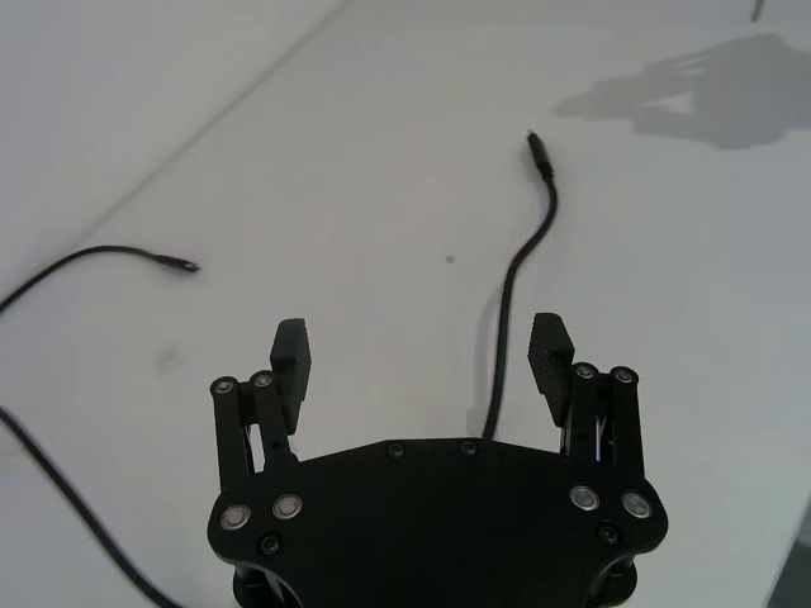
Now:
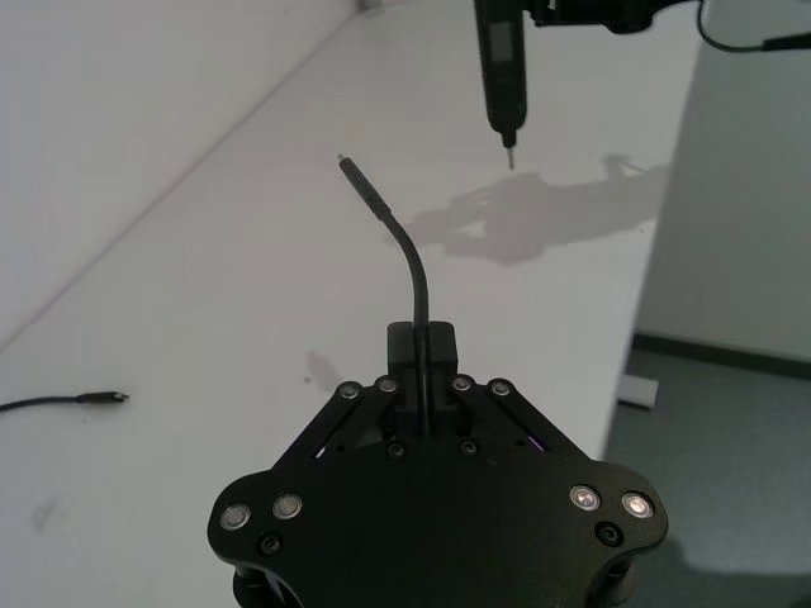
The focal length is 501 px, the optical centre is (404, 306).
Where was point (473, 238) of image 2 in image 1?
[673, 114]
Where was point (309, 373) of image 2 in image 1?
[450, 252]
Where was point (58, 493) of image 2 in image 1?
[180, 341]
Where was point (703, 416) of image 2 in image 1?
out of view
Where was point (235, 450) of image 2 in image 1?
[359, 326]
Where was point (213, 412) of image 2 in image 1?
[337, 282]
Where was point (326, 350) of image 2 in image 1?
[472, 229]
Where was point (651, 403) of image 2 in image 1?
hidden
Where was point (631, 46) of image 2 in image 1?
out of view
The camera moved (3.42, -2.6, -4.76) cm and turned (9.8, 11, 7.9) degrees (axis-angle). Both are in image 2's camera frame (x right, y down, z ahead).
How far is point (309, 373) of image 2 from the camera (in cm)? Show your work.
Match in image 1: (450, 252)
Lens distortion: small
Without the rotation = (450, 252) rotated by (-9.8, -11, -7.9) degrees = (352, 339)
Parallax in x = 352 - 309 = 43 px
Pixels from centre = 352 - 404 = -52 px
Depth = (focal length * move right - pixels from centre * move ahead) / parallax = (501 * 3.42 - (-52) * (-4.76)) / 43 = (1713.42 - 247.52) / 43 = 1465.9 / 43 = 34.1 cm
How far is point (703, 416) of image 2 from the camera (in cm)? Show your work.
Match in image 1: out of view, so can't triangulate
Depth: about 103.5 cm
